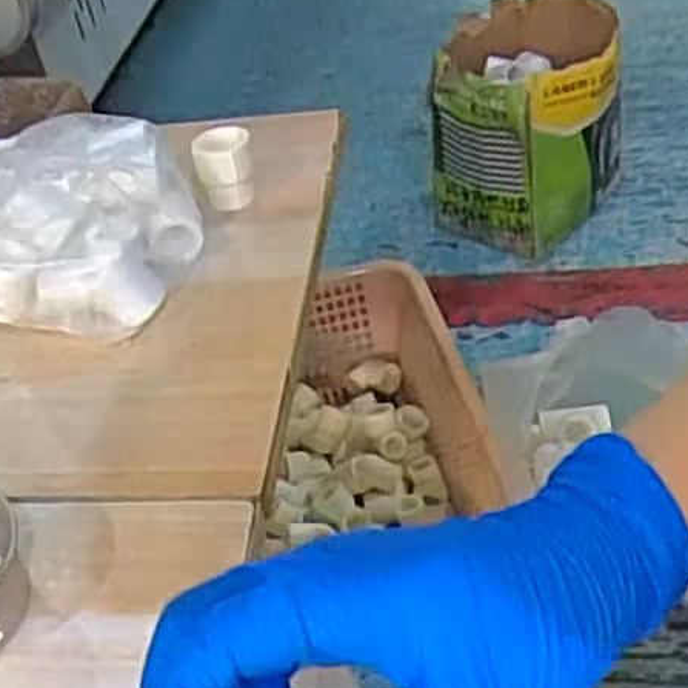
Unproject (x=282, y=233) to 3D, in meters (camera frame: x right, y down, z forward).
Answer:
(-0.035, -0.062, 0.566)

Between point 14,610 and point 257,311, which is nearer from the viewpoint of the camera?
point 14,610

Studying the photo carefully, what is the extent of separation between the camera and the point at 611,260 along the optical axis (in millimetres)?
1250

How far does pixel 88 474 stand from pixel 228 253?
0.170m

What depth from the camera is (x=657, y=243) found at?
4.138ft

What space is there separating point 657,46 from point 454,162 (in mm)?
619

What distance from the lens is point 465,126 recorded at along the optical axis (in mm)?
1202

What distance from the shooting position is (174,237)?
0.538m

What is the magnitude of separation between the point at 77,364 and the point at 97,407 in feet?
0.120

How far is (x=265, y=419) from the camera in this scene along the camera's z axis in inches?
17.33

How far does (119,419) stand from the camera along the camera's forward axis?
0.456 metres

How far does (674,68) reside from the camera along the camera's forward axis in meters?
1.618

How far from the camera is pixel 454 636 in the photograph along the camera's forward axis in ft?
0.813

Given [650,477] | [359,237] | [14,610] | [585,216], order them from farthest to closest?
[359,237]
[585,216]
[14,610]
[650,477]

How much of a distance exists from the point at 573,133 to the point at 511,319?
0.225 m

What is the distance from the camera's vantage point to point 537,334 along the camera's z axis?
1.163m

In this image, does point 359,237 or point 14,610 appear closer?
point 14,610

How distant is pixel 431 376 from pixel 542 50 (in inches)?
21.05

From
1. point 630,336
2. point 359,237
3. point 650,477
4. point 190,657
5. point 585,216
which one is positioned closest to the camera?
point 190,657

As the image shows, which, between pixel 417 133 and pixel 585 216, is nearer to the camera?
pixel 585 216

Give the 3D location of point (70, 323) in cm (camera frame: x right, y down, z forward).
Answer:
(-13.7, -1.0, 49.5)

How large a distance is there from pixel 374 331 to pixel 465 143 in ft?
0.909

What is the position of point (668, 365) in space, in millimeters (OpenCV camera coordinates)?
(292, 20, 926)
